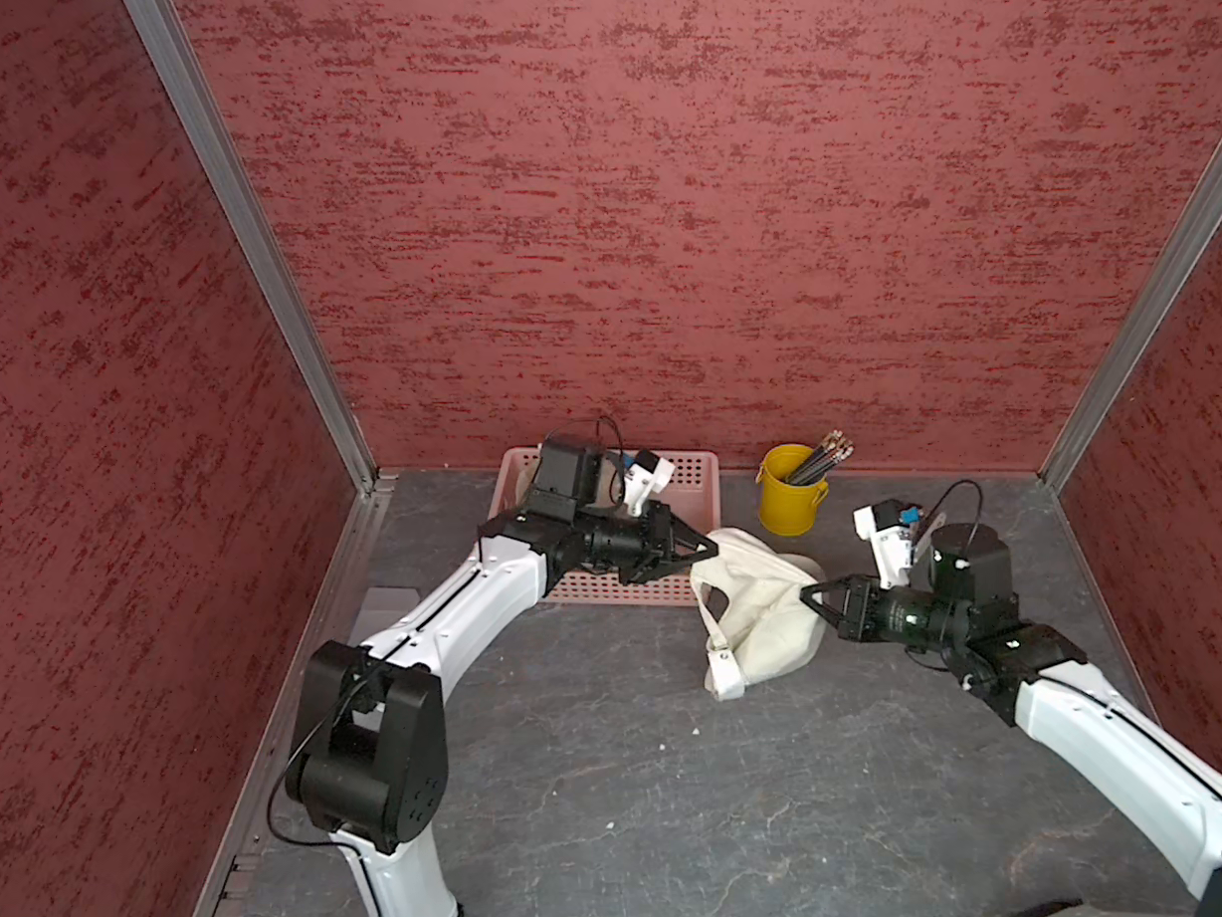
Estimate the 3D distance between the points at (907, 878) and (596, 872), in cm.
35.8
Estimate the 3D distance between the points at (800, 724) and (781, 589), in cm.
22.6
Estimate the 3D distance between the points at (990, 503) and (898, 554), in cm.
56.1
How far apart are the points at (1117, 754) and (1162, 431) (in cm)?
69.1
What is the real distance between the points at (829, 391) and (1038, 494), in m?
0.418
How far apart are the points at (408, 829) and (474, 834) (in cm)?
39.3
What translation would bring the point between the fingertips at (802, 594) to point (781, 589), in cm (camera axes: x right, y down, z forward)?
-2.1, -0.4, 1.8
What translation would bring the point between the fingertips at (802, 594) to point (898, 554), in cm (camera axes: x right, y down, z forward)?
8.4, -4.7, -7.5
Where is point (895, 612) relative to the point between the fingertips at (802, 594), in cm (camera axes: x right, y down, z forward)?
7.4, 1.0, -10.1
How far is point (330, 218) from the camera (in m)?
0.928
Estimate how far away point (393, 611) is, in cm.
104.5
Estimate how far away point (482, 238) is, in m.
0.944
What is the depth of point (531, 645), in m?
1.018
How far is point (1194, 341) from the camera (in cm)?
94.3
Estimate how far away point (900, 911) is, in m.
0.807
